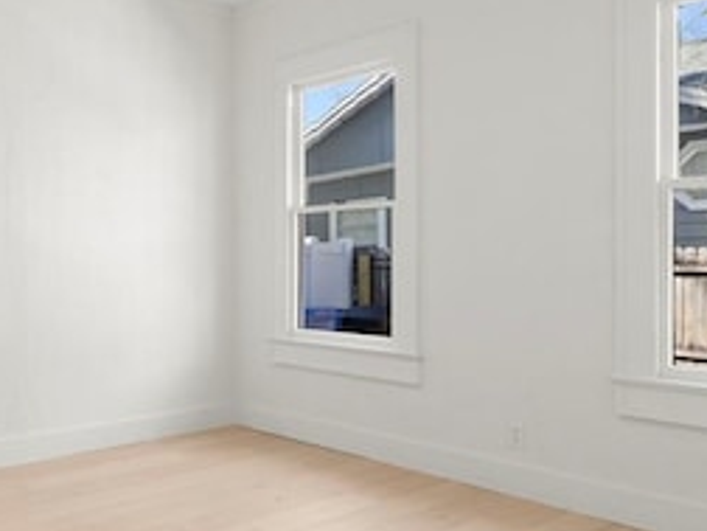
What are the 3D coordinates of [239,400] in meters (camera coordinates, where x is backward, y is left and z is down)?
(-4.98, 0.77, 0.89)

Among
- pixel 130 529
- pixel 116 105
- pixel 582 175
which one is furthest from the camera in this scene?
pixel 116 105

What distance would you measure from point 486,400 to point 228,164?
2.27 metres

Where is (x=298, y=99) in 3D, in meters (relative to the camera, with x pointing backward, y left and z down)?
(-4.75, 0.37, -1.01)

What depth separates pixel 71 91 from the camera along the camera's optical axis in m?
4.11

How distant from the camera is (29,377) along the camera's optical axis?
390 centimetres

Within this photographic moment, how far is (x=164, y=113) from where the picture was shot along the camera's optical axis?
459cm

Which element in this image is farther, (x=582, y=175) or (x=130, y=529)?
(x=582, y=175)

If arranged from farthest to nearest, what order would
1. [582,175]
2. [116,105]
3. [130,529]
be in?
[116,105] > [582,175] > [130,529]

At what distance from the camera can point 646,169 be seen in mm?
3349

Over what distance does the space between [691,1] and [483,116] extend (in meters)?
0.90

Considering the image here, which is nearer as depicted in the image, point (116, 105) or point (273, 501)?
point (273, 501)

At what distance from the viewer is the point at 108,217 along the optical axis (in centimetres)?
429

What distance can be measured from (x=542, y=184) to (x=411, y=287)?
830 millimetres

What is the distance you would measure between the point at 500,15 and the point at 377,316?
5.66 feet

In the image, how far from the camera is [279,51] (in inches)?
186

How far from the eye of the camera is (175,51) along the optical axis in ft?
15.3

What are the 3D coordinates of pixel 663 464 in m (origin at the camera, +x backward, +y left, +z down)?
(-3.29, -1.16, 0.78)

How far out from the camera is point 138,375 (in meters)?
4.43

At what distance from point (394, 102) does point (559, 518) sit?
7.08 feet

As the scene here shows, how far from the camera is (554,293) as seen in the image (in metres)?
3.59

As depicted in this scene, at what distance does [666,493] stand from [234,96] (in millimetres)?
3289

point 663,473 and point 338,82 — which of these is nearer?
point 663,473
